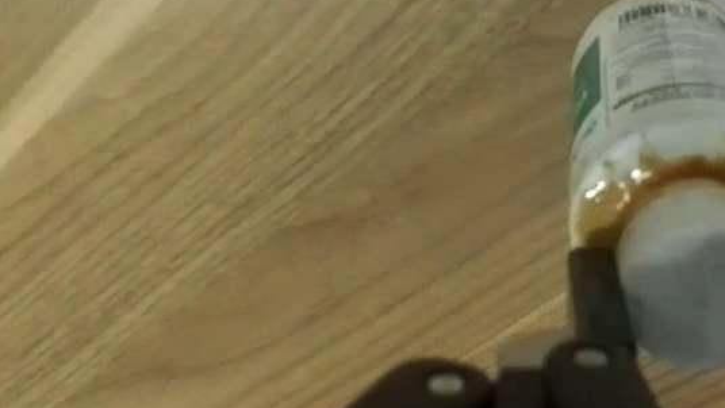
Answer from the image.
Q1. Give the depth of the worktop located at (225,162) relative to the camera.
A1. 32.5cm.

Q2. Give the depth of the spot at (242,297) relative to the camera.
A2. 35.4cm.

Q3. Give the depth of the spot at (91,188) relative to the camera.
A3. 34.2cm.

Q4. Give the depth of the spot at (272,139) relative to the camera.
A4. 31.5cm.

Q5. Give the depth of the spot at (145,195) relative to the camera.
A5. 33.9cm.

Q6. Give the depth of the spot at (249,365) relative to the camera.
A6. 37.2cm.

Q7. Where along the depth axis is the spot at (268,364), counting from the camera?
A7. 37.0cm.

Q8. What is the depth value of the spot at (81,361)?
A8. 38.9cm.

